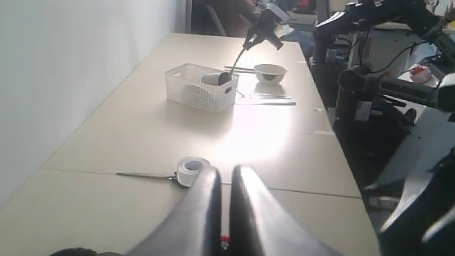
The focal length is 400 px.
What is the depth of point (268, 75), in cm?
127.4
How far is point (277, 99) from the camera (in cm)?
117.2
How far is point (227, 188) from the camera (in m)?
0.757
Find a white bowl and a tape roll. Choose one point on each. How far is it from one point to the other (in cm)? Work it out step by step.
White bowl: pixel (270, 74), depth ≈ 126.9 cm
Tape roll: pixel (190, 166), depth ≈ 77.5 cm
Gap across the image ≈ 29.8 cm
Depth gap = 126.9 - 77.5 = 49.4 cm
Straight-line distance = √(gap across the image² + depth gap²) = √(29.8² + 49.4²) = 57.7 cm
